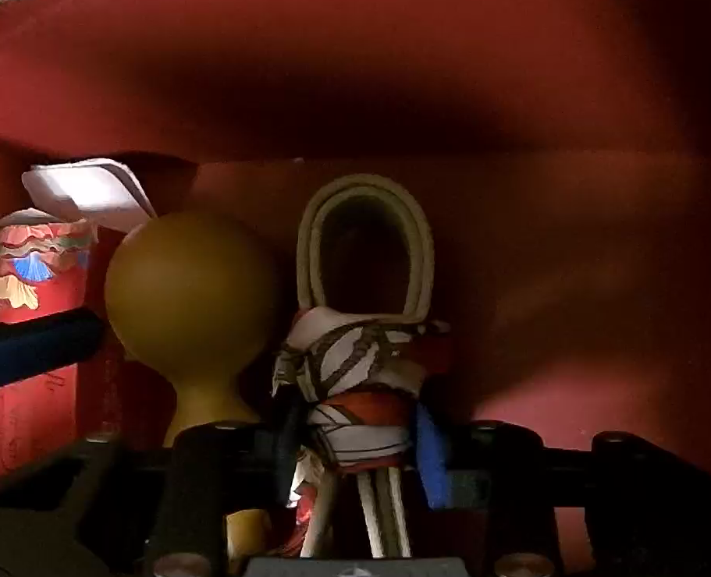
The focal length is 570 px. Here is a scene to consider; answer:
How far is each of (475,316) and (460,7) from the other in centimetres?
10.2

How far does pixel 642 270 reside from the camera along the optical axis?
0.543 ft

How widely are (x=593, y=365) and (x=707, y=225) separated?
0.058m

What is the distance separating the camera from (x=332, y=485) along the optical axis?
130 millimetres

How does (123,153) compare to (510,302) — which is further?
(123,153)

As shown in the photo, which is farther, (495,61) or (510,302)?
(510,302)

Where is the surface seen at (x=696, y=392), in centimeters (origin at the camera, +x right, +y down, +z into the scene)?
(10.4, 3.3, 15.5)

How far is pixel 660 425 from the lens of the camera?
0.517ft

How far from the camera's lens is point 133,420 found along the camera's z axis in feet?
0.662

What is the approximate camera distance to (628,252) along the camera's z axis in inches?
6.60

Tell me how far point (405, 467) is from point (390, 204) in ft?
0.219

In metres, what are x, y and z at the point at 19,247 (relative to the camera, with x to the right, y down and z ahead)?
(-0.134, -0.015, 0.203)

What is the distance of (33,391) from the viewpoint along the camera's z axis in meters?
0.188

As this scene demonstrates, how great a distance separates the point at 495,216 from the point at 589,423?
73 mm

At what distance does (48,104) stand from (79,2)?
0.072 metres

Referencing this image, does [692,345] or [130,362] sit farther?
[130,362]

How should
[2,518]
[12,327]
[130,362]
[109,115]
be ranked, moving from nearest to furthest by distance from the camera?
[2,518] < [12,327] < [109,115] < [130,362]

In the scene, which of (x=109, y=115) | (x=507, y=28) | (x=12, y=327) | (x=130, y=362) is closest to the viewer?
(x=507, y=28)

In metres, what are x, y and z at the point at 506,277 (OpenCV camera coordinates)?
(0.048, -0.003, 0.180)

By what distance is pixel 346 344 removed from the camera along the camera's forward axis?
0.426 feet

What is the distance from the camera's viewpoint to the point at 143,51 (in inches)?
5.14

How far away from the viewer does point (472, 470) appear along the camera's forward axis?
0.093 metres

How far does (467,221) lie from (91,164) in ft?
0.458
